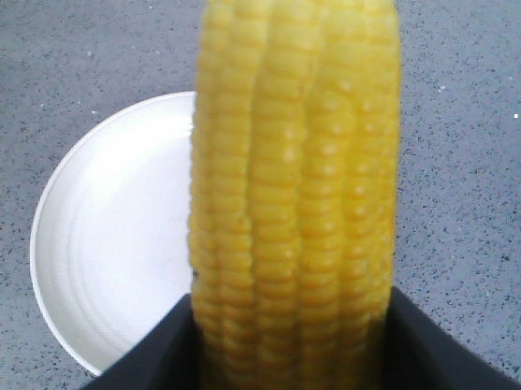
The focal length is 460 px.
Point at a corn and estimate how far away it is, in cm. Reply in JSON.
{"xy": [296, 137], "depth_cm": 8.6}
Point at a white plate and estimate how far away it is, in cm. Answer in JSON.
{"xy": [110, 270], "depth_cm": 30.3}
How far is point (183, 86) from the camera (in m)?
0.361
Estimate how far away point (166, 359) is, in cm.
8.4
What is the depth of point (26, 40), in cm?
37.7
